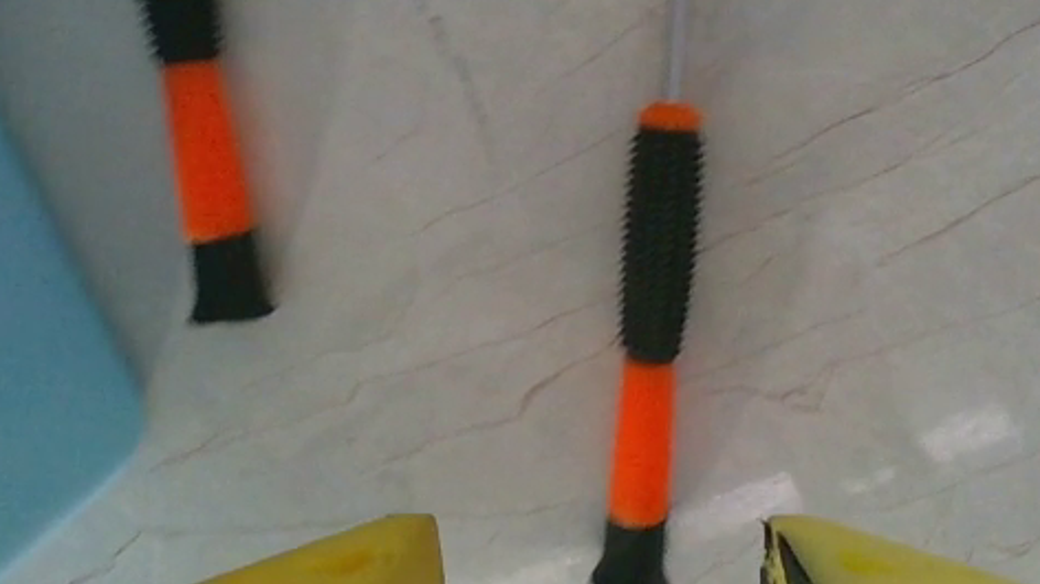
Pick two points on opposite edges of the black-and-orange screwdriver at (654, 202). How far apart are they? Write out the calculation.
Real span ≈ 1.3 cm
Opposite edges: (627, 200), (700, 206)
Span in the image = √((700 − 627)² + (206 − 200)²) = 73 px
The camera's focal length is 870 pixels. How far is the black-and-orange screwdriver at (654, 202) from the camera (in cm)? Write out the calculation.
Depth = focal length × real span ÷ span in the image = 870 × 1.3 ÷ 73 = 15.5 cm
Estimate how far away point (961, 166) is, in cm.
15.5
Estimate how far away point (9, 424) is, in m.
0.15
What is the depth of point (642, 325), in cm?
15.5
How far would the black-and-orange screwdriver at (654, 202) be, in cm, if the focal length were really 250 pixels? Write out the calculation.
Depth = focal length × real span ÷ span in the image = 250 × 1.3 ÷ 73 = 4.5 cm
